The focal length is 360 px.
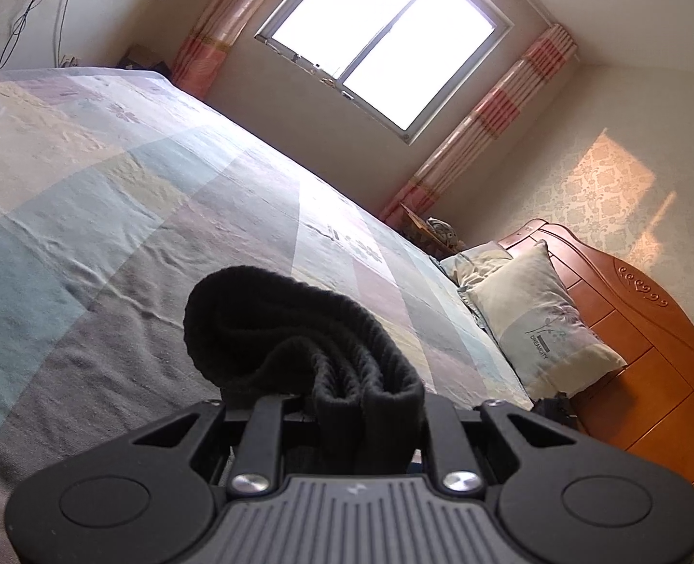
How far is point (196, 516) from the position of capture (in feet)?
0.162

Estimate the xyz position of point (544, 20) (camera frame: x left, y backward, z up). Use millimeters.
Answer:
(-1577, -2015, 2147)

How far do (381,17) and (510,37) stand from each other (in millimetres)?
1028

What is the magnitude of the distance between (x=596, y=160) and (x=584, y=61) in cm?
127.7

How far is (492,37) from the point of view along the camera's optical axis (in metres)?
2.173

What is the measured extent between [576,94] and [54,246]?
318.2cm

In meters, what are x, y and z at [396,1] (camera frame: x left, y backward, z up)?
(-0.350, -2.066, 2.095)

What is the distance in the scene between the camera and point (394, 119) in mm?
2520

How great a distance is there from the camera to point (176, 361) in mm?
342

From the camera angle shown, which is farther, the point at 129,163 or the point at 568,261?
the point at 568,261

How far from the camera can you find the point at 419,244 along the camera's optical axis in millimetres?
2291

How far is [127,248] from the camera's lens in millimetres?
409

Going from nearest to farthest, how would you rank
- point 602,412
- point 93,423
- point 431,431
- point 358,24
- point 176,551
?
point 176,551
point 431,431
point 93,423
point 602,412
point 358,24

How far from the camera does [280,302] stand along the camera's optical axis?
15.2cm

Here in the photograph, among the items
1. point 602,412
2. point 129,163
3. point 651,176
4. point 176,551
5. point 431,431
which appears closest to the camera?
point 176,551

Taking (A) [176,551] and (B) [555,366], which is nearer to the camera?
(A) [176,551]

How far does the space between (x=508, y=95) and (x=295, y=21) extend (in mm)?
1651

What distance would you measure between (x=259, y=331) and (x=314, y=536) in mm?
106

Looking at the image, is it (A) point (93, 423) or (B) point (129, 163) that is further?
(B) point (129, 163)

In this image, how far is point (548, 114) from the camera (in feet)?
7.759

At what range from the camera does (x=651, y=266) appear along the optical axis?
1.184 meters

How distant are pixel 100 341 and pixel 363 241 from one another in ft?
3.281

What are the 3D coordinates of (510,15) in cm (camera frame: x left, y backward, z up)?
(-126.0, -203.3, 210.7)
